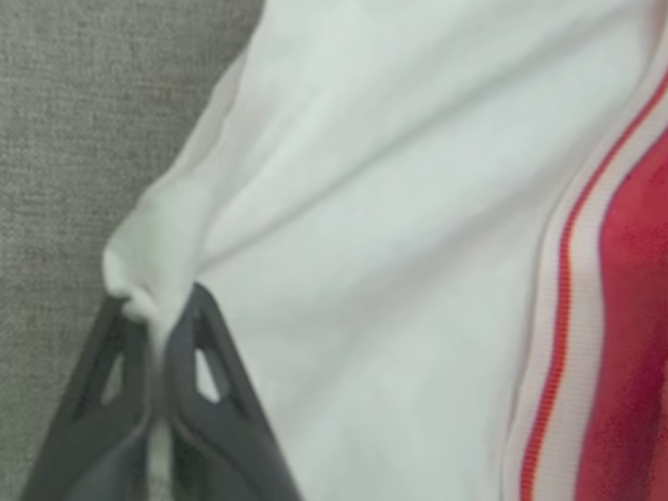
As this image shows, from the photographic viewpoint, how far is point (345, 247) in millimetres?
146

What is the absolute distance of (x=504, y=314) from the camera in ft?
0.54

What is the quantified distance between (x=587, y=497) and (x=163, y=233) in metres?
0.11

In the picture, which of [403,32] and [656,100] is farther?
[656,100]

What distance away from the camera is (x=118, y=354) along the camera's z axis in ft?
0.28

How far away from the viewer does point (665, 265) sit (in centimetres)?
17.9

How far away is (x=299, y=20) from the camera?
0.446 ft

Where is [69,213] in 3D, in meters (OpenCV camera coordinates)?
(-0.047, -0.007, 0.128)

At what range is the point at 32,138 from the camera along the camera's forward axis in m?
0.13

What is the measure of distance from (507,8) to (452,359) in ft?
0.22

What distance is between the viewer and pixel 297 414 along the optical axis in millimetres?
141

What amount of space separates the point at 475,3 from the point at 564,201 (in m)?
0.05

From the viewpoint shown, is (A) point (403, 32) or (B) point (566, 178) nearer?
(A) point (403, 32)

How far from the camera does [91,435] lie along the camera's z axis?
72mm

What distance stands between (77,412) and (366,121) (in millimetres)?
86

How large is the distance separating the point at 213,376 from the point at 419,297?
0.245 feet

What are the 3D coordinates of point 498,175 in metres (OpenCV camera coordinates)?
(0.031, -0.015, 0.162)

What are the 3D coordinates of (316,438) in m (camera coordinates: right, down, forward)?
(-0.003, 0.035, 0.142)

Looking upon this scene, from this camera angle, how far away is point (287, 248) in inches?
5.46
